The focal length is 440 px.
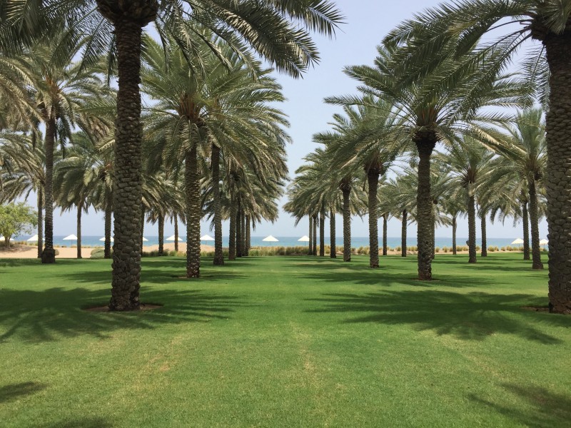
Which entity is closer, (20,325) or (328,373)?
(328,373)

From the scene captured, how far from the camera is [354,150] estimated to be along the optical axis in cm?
1806

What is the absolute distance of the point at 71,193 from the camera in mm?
33688

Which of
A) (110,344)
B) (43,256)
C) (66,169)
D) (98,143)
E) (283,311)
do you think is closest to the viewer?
(110,344)

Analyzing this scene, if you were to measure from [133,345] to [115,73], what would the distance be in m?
11.2

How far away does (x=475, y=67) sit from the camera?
1227cm

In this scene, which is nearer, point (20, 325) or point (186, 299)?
point (20, 325)

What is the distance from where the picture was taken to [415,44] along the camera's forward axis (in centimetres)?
1065

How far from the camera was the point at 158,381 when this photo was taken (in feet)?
16.7

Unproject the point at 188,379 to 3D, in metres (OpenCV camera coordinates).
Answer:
(-1.13, 1.93, 5.16)

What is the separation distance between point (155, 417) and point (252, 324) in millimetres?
4084

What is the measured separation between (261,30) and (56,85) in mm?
18261

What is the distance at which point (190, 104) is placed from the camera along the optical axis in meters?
17.2

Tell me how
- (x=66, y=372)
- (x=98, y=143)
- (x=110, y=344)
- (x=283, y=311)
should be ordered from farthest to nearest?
(x=98, y=143)
(x=283, y=311)
(x=110, y=344)
(x=66, y=372)

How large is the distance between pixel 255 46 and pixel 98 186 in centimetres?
2862

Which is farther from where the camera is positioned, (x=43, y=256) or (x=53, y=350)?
(x=43, y=256)

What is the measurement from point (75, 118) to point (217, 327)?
814 inches

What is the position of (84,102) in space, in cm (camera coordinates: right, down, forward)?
(-1132, -629, 2500)

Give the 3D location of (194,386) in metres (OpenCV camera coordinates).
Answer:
(-1.01, 1.92, 4.92)

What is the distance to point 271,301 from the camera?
10812mm

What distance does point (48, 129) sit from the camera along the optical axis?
24.5m

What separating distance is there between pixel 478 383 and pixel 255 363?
2699mm

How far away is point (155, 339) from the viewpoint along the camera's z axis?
7.03 metres
